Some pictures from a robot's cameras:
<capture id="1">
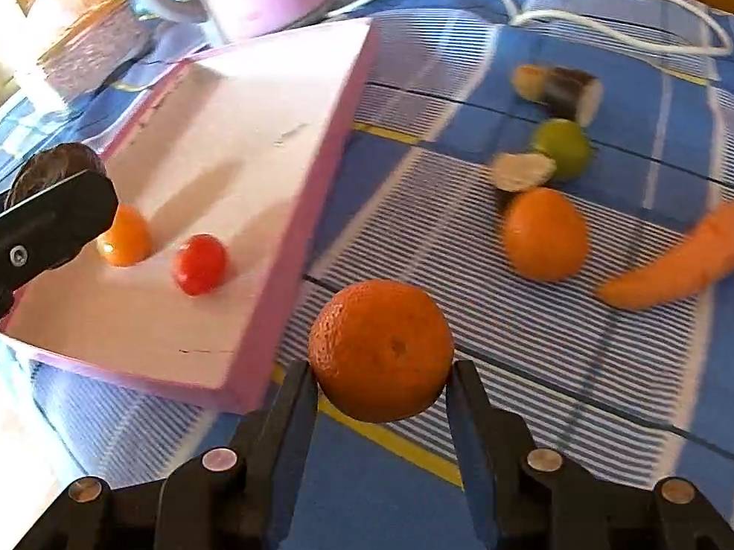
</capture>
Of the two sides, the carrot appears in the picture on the right.
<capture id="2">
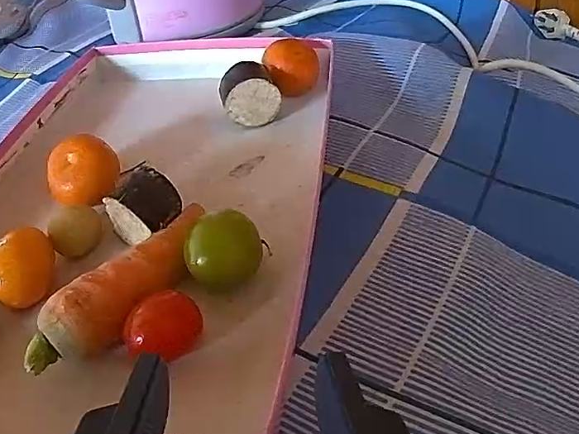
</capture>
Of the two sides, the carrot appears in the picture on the left.
